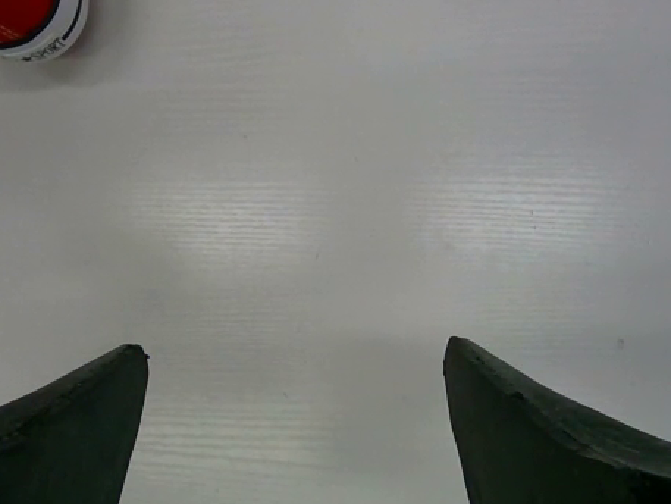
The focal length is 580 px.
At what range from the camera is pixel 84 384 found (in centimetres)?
10.8

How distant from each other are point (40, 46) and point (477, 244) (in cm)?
24.3

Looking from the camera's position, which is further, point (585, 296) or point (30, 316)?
point (30, 316)

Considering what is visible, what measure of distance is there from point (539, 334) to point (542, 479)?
23.4 cm

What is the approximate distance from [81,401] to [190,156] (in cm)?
23.8

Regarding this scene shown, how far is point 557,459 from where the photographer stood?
3.19 inches

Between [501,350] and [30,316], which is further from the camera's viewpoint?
[30,316]

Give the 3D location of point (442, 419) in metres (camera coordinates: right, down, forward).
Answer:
(0.058, 0.090, 0.311)

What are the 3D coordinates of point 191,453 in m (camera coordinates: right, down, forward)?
(-0.082, 0.114, 0.322)

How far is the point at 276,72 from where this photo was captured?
0.323 meters

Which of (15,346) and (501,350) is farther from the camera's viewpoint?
(15,346)

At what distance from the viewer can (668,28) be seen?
1.004ft

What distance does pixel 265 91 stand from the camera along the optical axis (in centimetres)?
32.3

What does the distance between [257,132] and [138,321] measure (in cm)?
12.6

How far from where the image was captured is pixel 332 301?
31.7 cm

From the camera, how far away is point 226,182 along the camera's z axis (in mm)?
324

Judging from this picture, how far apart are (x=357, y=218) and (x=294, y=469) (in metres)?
0.143

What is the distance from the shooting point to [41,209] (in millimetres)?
333

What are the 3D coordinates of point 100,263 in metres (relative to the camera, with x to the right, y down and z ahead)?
(-0.135, 0.007, 0.329)

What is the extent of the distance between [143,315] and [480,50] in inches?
9.24

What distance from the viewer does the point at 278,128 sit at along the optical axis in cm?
32.2
